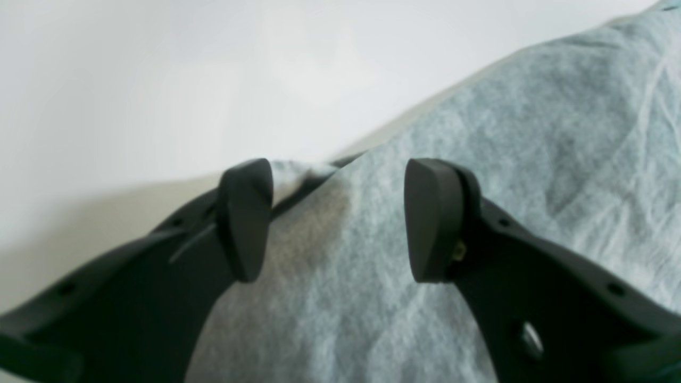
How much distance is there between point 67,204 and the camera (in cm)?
13.9

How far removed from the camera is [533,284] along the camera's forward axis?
0.064 m

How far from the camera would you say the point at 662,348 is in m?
0.042

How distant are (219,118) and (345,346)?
0.128 m

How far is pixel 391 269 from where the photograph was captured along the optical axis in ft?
0.464

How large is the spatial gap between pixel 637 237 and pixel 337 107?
0.176 metres

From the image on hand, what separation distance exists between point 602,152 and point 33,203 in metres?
0.294

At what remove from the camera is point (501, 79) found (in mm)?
158

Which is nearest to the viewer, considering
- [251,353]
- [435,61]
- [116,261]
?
[116,261]

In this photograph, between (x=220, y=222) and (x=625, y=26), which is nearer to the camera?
(x=220, y=222)

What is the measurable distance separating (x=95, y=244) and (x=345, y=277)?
0.401 feet

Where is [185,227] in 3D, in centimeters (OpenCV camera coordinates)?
(-4.2, 0.9, 7.5)

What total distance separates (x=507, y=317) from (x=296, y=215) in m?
0.096

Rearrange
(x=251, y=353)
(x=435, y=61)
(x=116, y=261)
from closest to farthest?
(x=116, y=261)
(x=251, y=353)
(x=435, y=61)

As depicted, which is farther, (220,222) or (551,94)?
(551,94)

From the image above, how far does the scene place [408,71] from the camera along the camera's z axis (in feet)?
0.525

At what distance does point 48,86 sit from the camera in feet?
0.466

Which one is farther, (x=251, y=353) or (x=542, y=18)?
(x=542, y=18)

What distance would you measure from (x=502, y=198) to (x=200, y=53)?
174 mm

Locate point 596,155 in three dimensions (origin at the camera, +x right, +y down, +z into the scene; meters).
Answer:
(0.136, -0.021, 0.156)

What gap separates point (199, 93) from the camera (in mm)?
149

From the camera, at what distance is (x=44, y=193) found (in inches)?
5.44

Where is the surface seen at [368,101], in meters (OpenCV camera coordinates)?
(0.012, -0.050, 0.157)
